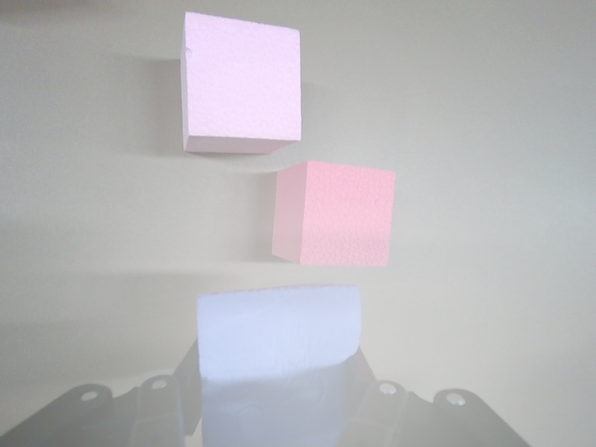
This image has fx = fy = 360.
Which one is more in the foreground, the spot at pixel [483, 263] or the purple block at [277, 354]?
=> purple block at [277, 354]
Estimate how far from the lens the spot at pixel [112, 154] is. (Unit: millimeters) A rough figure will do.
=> 220
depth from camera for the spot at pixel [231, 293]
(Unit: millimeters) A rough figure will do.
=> 124
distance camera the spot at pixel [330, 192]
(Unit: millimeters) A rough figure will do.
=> 209
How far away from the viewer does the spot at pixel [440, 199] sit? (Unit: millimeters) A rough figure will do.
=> 311
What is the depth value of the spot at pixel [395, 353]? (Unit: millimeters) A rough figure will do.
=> 303
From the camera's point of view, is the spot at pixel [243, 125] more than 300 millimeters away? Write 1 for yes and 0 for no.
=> 0
